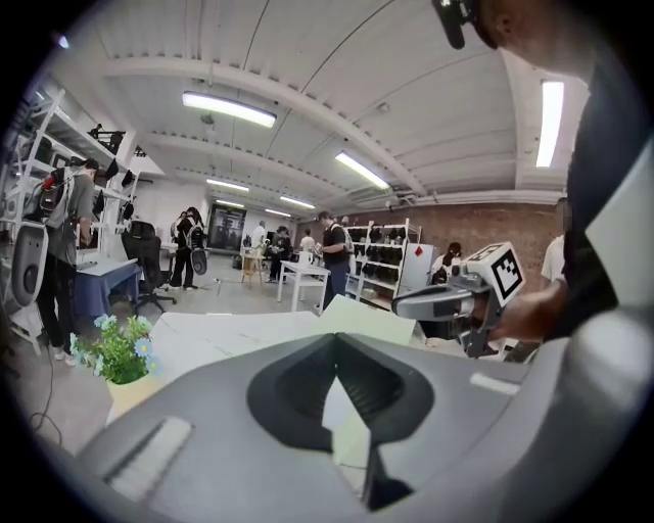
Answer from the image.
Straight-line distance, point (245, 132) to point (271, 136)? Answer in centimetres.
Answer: approx 47.8 cm
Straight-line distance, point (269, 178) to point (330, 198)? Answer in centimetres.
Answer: approx 196.5 cm
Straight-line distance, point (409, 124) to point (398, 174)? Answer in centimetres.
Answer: approx 104.2 cm
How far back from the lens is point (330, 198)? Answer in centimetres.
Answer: Depth: 470.8 cm.
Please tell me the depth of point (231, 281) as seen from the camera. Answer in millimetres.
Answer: The depth is 3289 mm.
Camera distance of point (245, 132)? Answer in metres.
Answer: Estimated at 2.037 m.
